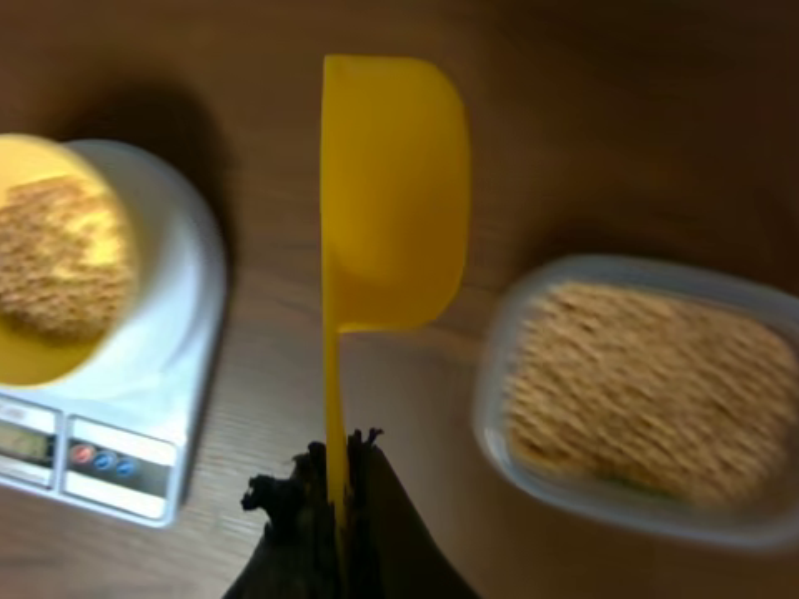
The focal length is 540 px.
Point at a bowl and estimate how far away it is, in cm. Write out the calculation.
Pixel: (779, 521)
Edges: (646, 531), (698, 270)
Span in the image = √((698 − 646)² + (531 − 270)²) = 266 px
True span ≈ 12.4 cm
Distance from the camera = focal length × true span / span in the image = 540 × 12.4 / 266 = 25.2 cm
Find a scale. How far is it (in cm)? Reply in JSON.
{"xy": [80, 440], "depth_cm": 32.5}
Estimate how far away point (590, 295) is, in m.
0.257
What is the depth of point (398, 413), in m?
0.327
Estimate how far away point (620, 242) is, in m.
0.308
